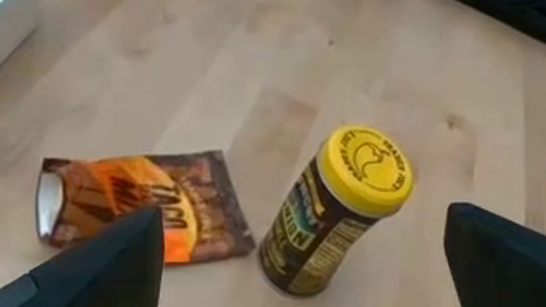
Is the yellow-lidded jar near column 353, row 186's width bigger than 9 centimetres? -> No.
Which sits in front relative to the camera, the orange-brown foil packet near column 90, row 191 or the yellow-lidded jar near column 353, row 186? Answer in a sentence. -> The yellow-lidded jar sits closer.
